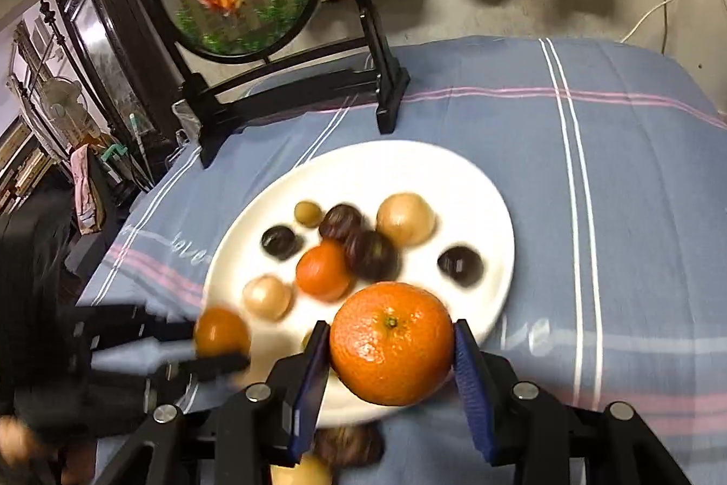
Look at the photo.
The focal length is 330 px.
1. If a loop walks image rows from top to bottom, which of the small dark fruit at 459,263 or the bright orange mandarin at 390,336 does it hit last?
The bright orange mandarin
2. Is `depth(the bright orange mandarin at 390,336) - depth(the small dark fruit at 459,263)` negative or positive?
Negative
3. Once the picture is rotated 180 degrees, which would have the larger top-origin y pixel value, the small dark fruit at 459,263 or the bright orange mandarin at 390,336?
The small dark fruit
